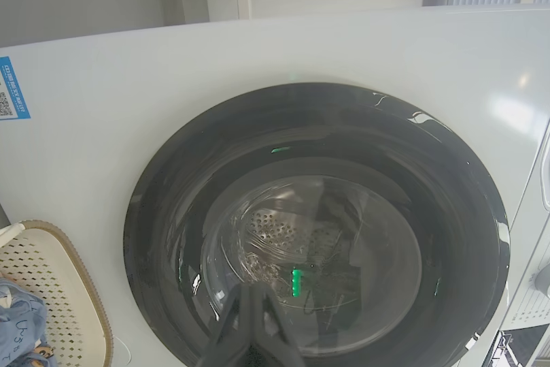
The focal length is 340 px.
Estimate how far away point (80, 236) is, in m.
0.464
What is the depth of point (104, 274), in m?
0.498
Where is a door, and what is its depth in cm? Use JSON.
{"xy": [166, 266], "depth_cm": 42.9}
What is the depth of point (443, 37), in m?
0.294
